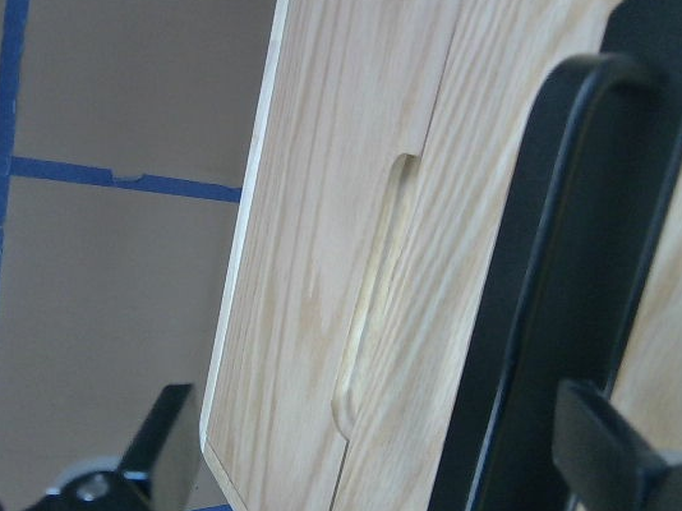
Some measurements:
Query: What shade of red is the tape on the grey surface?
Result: The tape is blue, not red.
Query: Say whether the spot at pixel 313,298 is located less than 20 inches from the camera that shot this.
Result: Yes
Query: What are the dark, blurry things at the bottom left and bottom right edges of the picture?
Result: They appear to be the fingers of the gripper.
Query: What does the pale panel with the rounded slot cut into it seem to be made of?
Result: Wood
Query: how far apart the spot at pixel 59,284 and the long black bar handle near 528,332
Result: 10.8 inches
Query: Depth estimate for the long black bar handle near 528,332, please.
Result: 5.3 inches
